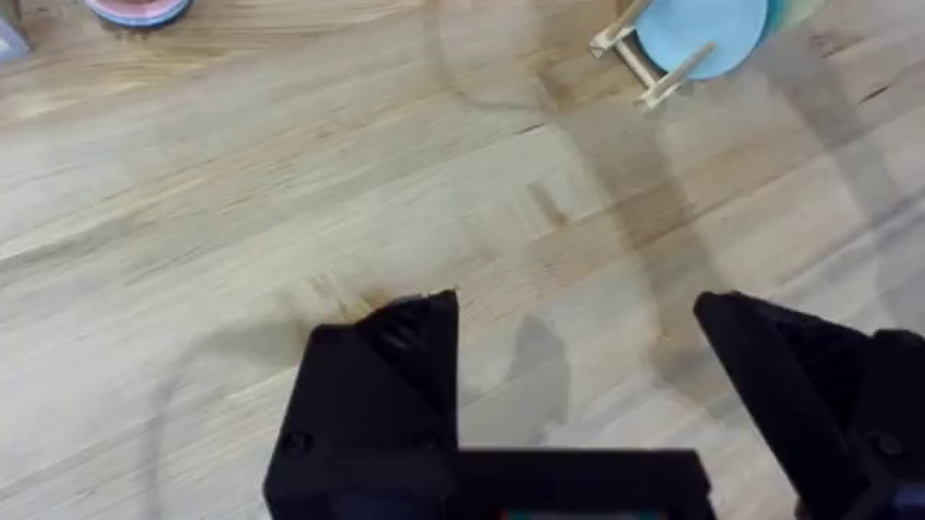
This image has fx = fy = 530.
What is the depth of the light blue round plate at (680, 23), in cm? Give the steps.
Real size ≈ 10.4 cm
Opposite edges: (639, 39), (759, 39)
Size in the image = 759 − 639 = 120 px
Distance = focal length × real size ÷ size in the image = 530 × 10.4 ÷ 120 = 45.9 cm
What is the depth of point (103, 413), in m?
0.34
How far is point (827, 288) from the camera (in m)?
0.50
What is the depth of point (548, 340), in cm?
42.6
